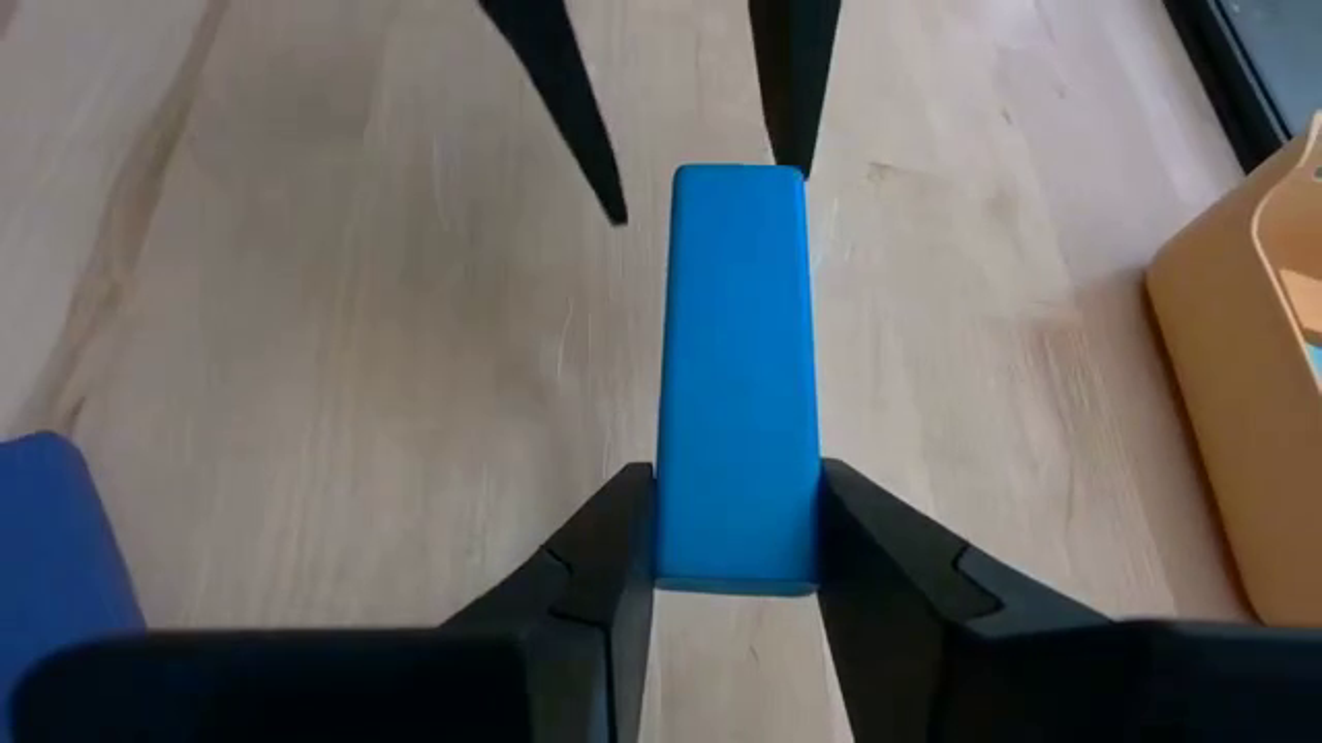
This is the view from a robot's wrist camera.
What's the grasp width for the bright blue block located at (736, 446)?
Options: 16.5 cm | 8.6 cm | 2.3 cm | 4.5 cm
2.3 cm
